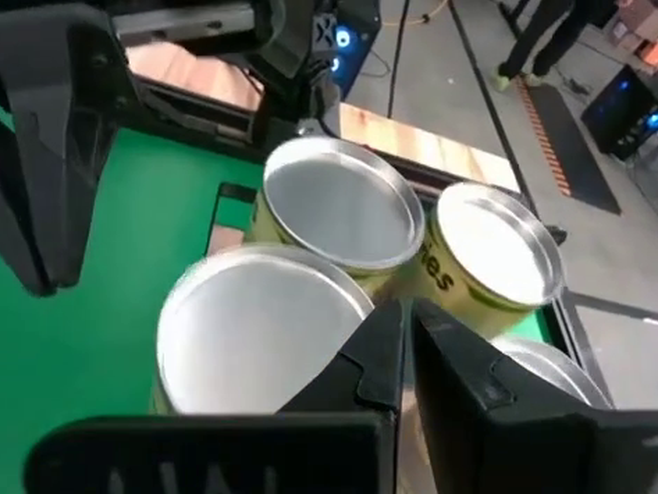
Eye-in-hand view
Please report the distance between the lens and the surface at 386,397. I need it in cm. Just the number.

6.1

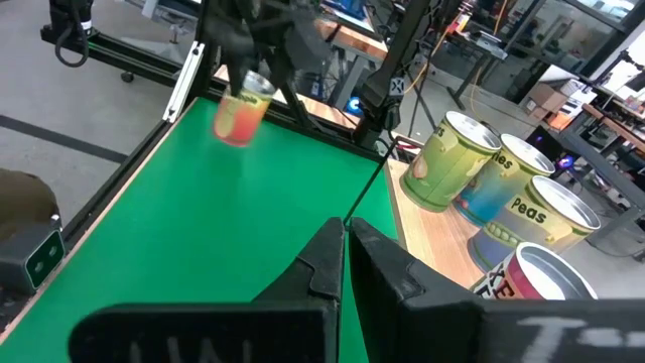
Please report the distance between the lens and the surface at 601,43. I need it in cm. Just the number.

422.6

